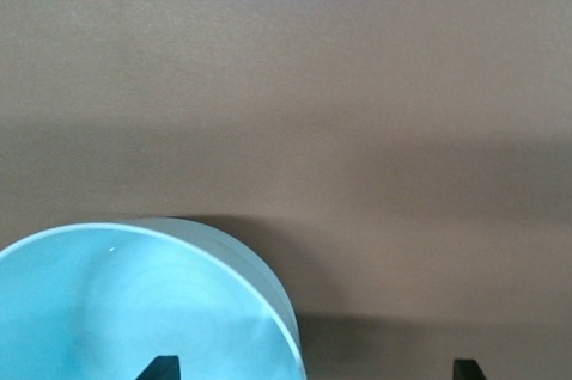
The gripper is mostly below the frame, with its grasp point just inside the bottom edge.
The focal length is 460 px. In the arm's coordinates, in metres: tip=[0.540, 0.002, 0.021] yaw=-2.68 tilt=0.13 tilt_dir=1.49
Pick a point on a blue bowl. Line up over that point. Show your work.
Blue bowl: pixel (78, 304)
Where the gripper would land: (328, 333)
Gap right in the image ~ -0.102 m
Gap up in the image ~ 0.014 m
Image right, in the arm's axes = (cos(yaw), sin(yaw)) = (cos(-2.68), sin(-2.68)) = (-0.895, -0.445)
Image up, in the arm's axes = (-sin(yaw), cos(yaw)) = (0.445, -0.895)
Move = gap right * image right + gap up * image up = -0.102 * (-0.895, -0.445) + 0.014 * (0.445, -0.895) = (0.098, 0.033) m
Target = tip + move = (0.540, 0.002) + (0.098, 0.033) = (0.638, 0.035) m
Length of the move = sqrt(0.098**2 + 0.033**2) = 0.103 m
Lined up already (within 0.02 m)? 0.103 >= 0.02, so no
